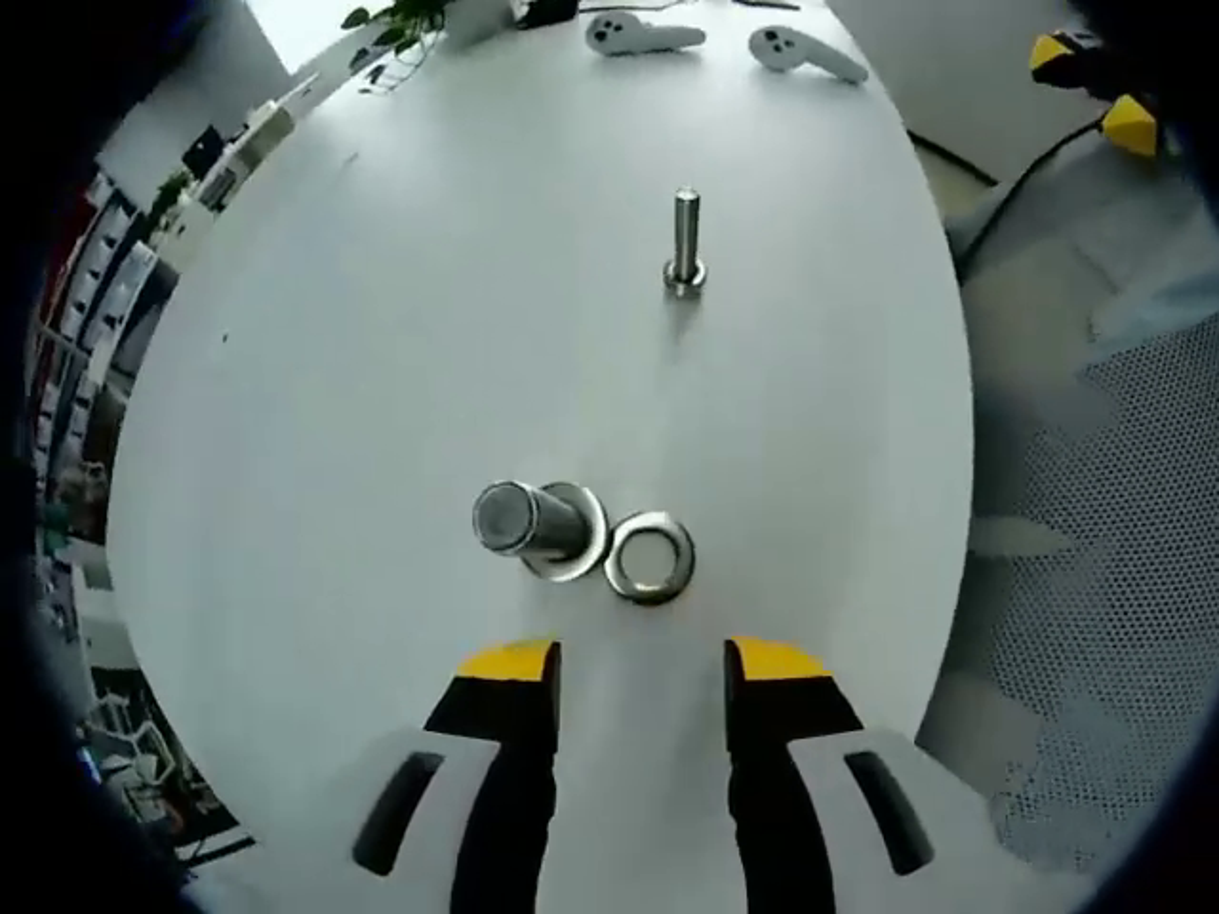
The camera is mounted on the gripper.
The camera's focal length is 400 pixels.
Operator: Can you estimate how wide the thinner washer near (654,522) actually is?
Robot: 33 mm
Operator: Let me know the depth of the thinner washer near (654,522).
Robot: 157 mm
